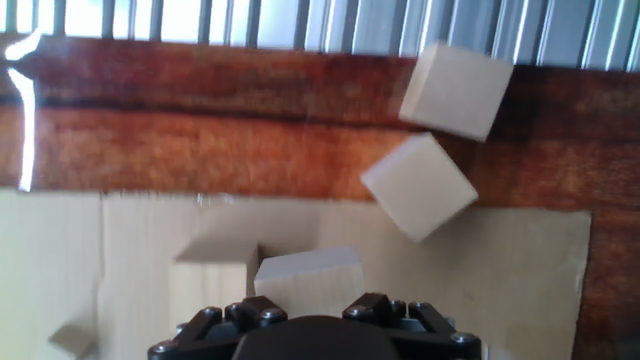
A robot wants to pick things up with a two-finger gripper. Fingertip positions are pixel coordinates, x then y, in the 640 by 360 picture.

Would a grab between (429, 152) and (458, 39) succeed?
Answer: No

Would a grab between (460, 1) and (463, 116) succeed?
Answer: No

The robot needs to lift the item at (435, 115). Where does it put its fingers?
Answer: [[397, 72], [502, 112]]

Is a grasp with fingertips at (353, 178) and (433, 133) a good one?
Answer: No

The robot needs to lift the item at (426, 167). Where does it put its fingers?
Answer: [[374, 217], [454, 152]]

